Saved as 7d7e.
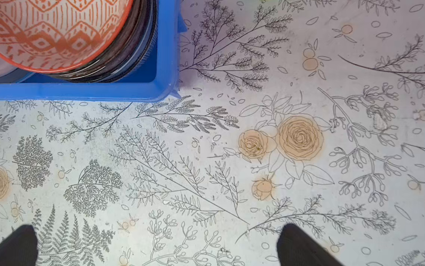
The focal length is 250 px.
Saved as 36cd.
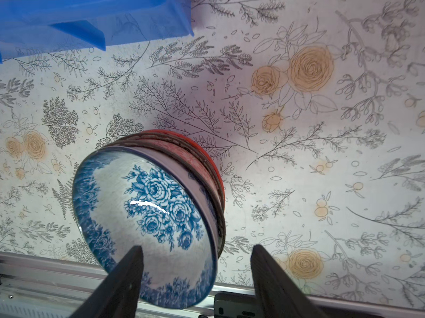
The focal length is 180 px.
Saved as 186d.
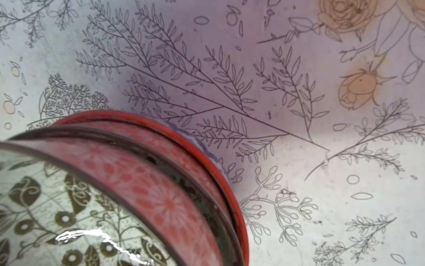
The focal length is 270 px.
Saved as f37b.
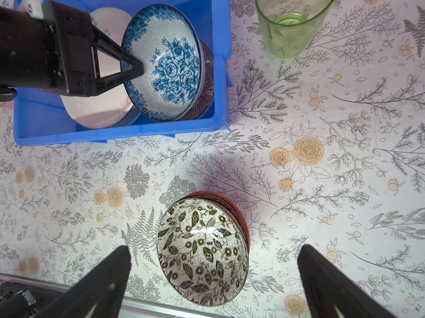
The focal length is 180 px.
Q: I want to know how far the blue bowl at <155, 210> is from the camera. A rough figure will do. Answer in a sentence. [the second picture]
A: The estimated depth of the blue bowl at <155, 210> from the camera is 7 inches.
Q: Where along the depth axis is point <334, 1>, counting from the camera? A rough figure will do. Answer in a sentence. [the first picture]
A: Point <334, 1> has a depth from the camera of 10 inches.
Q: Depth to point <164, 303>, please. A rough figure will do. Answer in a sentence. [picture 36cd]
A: Point <164, 303> is at a depth of 5 inches.
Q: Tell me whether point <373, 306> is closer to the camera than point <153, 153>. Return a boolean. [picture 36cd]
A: False
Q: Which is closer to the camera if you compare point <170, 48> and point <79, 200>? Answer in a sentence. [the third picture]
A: For point <170, 48> versus point <79, 200>, closer to the camera is point <79, 200>.
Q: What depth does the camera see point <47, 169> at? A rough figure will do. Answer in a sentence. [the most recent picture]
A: From where the picture was taken, point <47, 169> is about 17 inches away.
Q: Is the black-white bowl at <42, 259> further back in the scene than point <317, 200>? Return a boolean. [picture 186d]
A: False
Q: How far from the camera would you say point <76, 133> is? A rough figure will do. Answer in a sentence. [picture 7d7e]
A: The z-distance from the camera to point <76, 133> is 11 inches.
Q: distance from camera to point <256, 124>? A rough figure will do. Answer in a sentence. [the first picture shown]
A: Seen from the camera, point <256, 124> lies at a depth of 10 inches.
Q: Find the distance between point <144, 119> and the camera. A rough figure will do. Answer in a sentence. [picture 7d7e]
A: The camera is separated from point <144, 119> by 11 inches.
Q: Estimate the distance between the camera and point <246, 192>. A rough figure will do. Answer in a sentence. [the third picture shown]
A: The picture puts point <246, 192> at a depth of 7 inches.
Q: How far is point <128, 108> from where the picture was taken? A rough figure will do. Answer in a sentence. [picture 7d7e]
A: Point <128, 108> sits 11 inches from the camera.
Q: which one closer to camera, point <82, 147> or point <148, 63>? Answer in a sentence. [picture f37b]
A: Depth-wise, of point <82, 147> and point <148, 63>, the nearer is point <148, 63>.
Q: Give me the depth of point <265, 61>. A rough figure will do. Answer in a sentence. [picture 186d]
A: The estimated depth of point <265, 61> from the camera is 6 inches.
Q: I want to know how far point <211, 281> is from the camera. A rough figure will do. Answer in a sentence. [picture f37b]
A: The z-distance from the camera to point <211, 281> is 9 inches.
